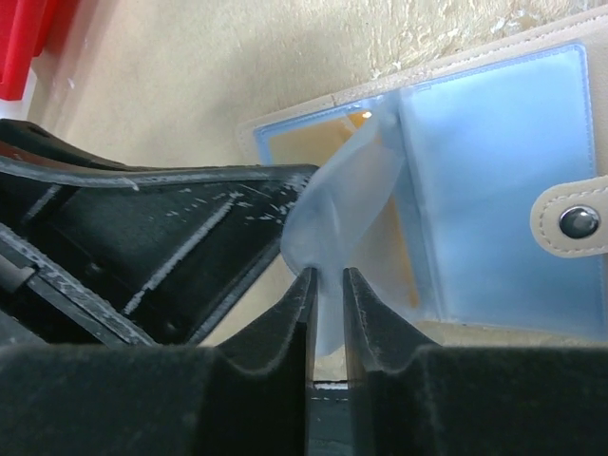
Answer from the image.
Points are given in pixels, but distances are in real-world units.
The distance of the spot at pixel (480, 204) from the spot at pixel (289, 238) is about 7.2 centimetres.
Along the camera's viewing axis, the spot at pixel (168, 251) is 13.7 centimetres out.
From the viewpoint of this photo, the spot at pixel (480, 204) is 14.9 centimetres away.
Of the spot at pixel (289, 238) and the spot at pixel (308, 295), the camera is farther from the spot at pixel (289, 238).
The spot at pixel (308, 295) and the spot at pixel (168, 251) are 5.2 centimetres apart.
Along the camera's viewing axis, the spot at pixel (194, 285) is 13.9 centimetres out.
